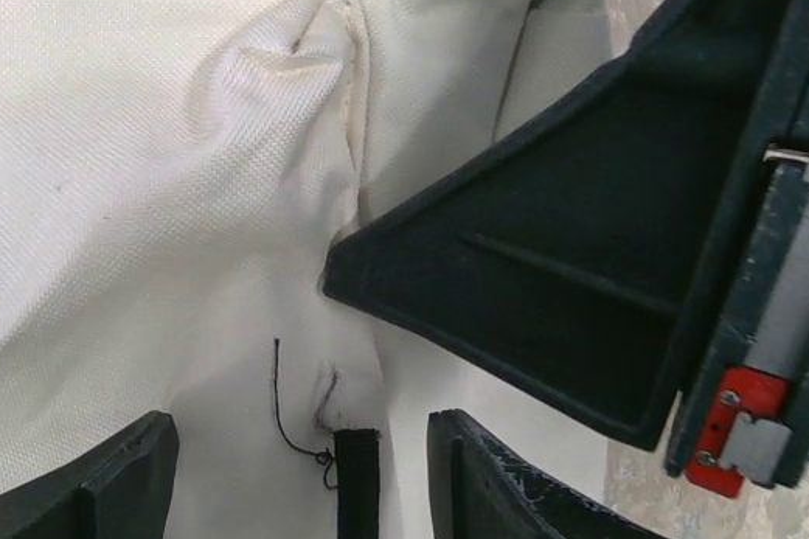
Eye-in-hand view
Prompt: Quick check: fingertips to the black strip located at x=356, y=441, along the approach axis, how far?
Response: 0.01 meters in the pointing direction.

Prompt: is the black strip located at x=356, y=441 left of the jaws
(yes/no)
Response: no

